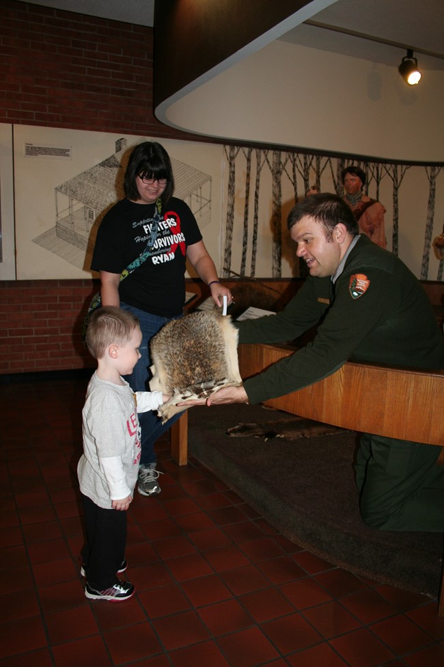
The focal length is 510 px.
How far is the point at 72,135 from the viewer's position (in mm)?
5160

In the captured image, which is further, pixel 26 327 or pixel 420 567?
pixel 26 327

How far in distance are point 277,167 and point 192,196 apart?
1.15 metres

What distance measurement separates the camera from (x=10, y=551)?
2.38 m

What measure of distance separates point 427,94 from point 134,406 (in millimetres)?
5904

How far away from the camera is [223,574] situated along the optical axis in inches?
87.9

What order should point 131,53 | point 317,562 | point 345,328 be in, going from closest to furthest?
1. point 345,328
2. point 317,562
3. point 131,53

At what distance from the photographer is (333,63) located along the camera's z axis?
5.43 m

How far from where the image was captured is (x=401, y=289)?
2.01 meters

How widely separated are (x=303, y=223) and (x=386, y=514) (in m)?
1.30

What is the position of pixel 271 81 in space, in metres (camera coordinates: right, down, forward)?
(0.46, -2.33, 4.77)

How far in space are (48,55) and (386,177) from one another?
14.0ft

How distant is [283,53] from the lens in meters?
4.85

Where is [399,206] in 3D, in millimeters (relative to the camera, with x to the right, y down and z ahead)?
(2361, -1693, 6859)

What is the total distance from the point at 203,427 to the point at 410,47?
15.3 ft

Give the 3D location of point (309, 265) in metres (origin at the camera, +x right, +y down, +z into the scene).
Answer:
(0.36, -0.28, 2.13)

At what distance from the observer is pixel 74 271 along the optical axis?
5387 millimetres

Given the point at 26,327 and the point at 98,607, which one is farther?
the point at 26,327

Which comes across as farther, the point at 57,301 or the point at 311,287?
the point at 57,301

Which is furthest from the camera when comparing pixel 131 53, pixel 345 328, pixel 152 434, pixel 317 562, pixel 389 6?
pixel 131 53

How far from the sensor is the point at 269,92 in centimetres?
476

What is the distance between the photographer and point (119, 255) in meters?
2.50

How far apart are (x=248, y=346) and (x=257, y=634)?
3.83 feet
